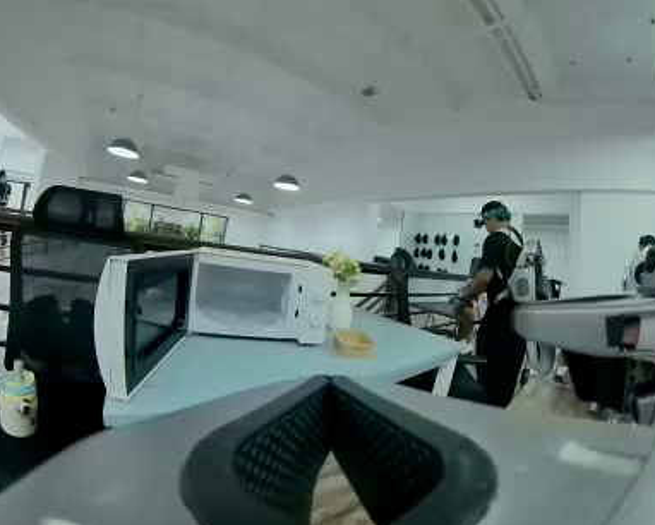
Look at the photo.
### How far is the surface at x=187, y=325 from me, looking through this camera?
67.8 cm

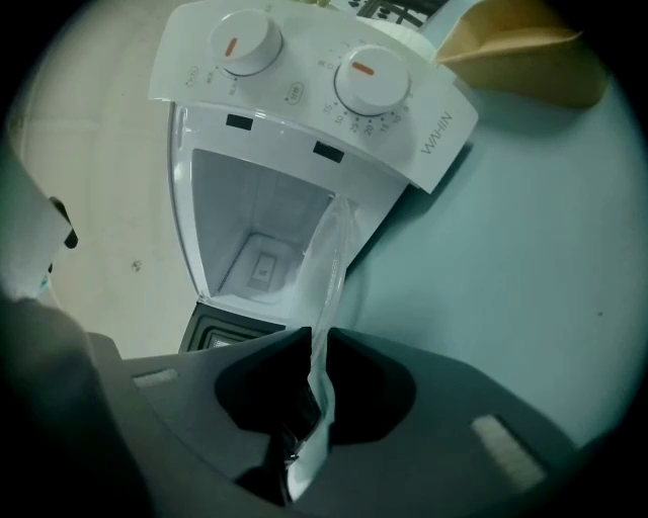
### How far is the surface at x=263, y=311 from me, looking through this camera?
29.5 cm

